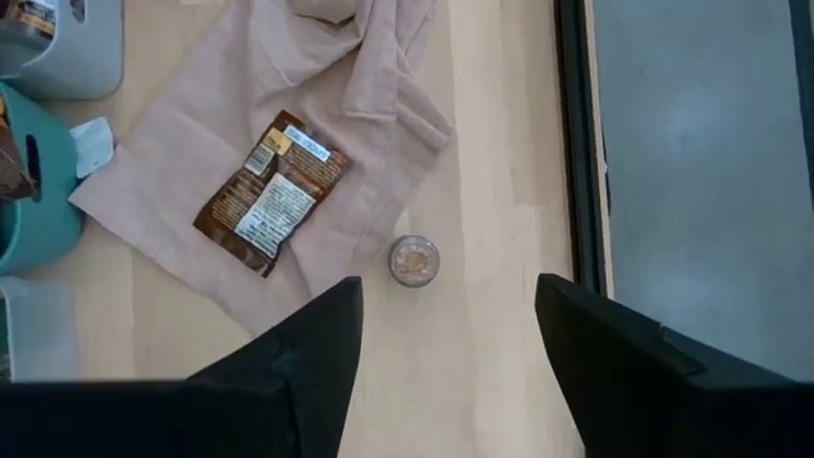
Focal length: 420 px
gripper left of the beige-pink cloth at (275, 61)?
No.
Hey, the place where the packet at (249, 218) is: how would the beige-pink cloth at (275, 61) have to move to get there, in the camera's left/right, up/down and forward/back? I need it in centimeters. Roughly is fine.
left 2, down 13, forward 0
